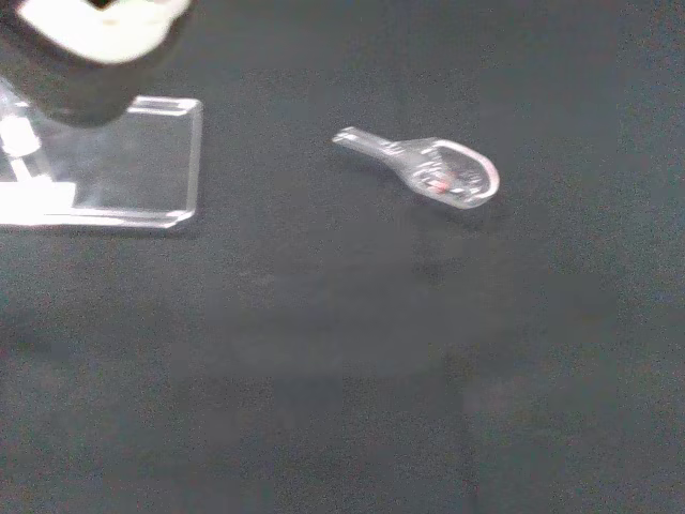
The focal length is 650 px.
- nearer of the funnel seen at (x=431, y=167) and the spot at pixel (x=469, y=64): funnel seen at (x=431, y=167)
- nearer of the spot at pixel (x=230, y=404) and the spot at pixel (x=632, y=209): spot at pixel (x=230, y=404)
- nearer of the spot at pixel (x=521, y=153) and the spot at pixel (x=149, y=422): spot at pixel (x=149, y=422)
